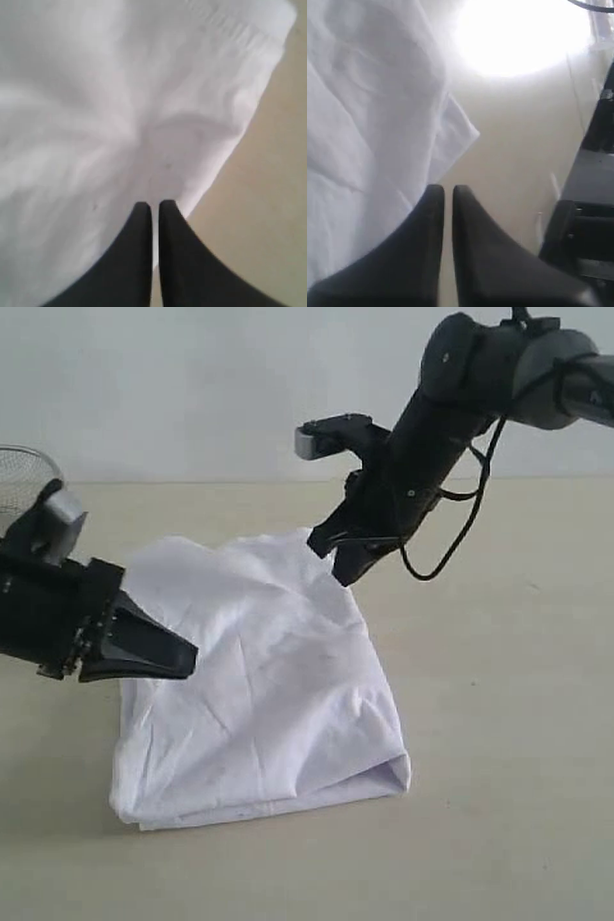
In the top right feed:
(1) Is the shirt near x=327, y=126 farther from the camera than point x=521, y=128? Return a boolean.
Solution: false
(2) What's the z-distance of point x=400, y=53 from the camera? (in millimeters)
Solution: 274mm
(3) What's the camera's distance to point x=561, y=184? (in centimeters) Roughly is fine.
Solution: 63cm
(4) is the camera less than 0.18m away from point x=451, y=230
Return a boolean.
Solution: true
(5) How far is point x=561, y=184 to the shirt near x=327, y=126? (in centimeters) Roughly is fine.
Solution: 51cm
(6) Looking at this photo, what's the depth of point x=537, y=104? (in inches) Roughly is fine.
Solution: 21in
